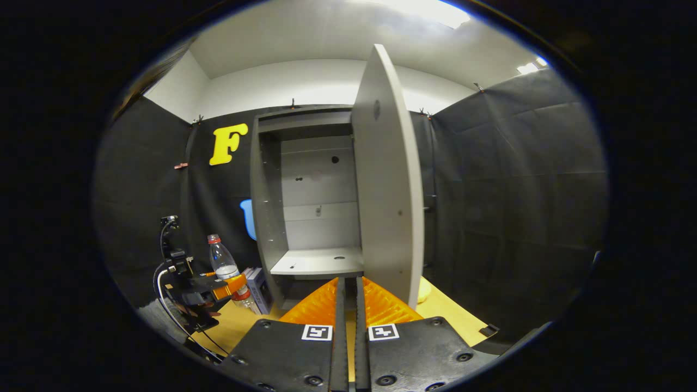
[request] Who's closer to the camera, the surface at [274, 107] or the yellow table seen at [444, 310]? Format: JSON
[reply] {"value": "yellow table seen at [444, 310]"}
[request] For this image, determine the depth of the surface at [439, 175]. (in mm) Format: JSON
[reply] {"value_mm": 1132}
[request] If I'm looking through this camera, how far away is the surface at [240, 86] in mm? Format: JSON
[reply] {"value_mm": 900}
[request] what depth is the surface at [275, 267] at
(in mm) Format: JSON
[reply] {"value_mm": 532}
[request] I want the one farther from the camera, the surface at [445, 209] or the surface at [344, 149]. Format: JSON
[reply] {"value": "surface at [445, 209]"}
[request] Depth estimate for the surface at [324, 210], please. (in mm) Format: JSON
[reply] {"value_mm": 762}
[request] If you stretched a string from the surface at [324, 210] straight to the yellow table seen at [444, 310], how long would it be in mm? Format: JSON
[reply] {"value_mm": 743}
